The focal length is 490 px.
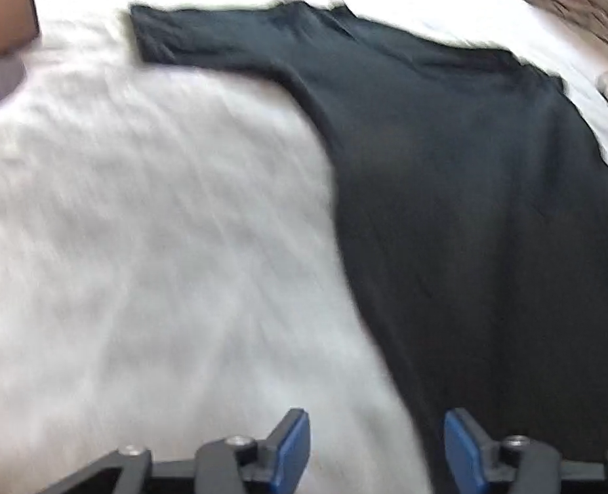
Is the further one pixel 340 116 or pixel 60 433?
pixel 340 116

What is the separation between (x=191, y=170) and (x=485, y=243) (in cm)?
18.1

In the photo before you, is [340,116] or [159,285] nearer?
[159,285]

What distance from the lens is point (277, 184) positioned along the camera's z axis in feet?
0.934

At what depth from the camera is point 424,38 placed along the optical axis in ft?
1.747

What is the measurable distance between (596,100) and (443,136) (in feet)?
1.417

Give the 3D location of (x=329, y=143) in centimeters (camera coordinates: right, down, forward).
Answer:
(1.6, -6.9, 32.2)

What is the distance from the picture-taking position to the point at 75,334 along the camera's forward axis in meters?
0.188

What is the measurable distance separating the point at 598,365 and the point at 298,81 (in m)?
0.292

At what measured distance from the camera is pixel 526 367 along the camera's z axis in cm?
23.2

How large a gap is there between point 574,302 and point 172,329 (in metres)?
0.243

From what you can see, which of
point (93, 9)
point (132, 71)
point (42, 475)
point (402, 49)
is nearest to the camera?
point (42, 475)

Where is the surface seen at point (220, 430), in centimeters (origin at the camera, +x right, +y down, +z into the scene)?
(-3.4, 6.9, 17.7)

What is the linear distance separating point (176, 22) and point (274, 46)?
0.308ft

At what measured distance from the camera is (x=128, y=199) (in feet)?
0.812

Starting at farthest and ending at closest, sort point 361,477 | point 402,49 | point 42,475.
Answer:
point 402,49 > point 361,477 > point 42,475

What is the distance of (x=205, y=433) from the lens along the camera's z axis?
0.174 metres

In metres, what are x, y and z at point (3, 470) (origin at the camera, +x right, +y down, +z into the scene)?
(-0.114, 0.076, 0.141)

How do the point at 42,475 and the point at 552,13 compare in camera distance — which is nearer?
the point at 42,475

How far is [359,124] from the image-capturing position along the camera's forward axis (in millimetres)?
347

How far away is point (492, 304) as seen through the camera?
0.256m

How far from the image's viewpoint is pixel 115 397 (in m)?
0.174

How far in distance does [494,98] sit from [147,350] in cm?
42.3
